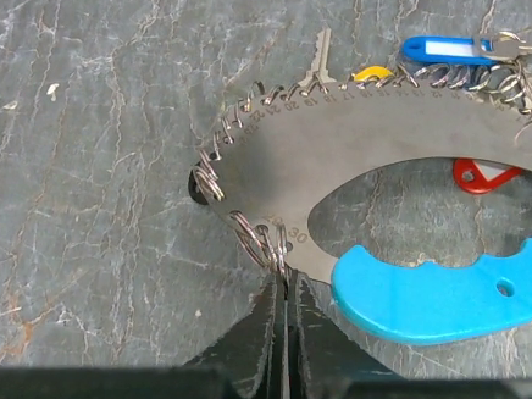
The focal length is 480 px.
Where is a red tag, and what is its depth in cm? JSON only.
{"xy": [477, 177], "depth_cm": 21.9}
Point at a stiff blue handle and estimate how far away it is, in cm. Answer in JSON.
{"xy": [428, 303], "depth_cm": 14.7}
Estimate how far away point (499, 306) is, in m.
0.150
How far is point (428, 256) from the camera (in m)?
0.220
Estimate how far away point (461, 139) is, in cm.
20.4
